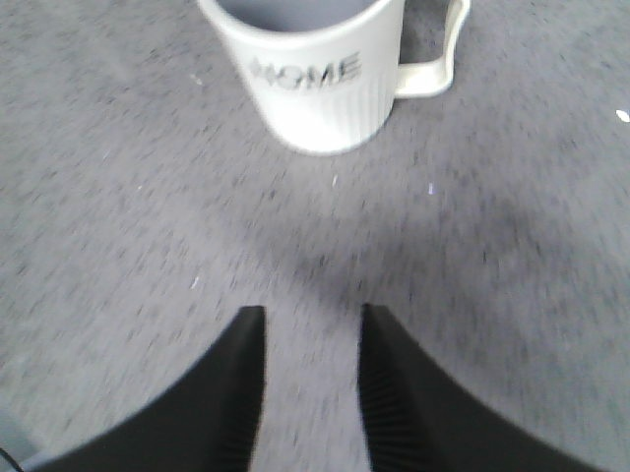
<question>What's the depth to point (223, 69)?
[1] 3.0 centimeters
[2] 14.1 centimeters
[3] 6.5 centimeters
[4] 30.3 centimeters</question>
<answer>[4] 30.3 centimeters</answer>
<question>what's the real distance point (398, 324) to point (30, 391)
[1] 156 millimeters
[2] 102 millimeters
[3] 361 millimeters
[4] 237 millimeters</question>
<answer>[4] 237 millimeters</answer>
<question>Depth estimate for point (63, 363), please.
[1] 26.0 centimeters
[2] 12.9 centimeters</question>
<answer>[1] 26.0 centimeters</answer>
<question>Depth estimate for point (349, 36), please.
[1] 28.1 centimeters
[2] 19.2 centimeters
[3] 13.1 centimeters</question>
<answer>[2] 19.2 centimeters</answer>
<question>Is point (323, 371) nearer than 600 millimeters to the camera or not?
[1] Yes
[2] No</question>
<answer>[1] Yes</answer>
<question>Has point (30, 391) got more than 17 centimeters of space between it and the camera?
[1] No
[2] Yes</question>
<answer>[2] Yes</answer>
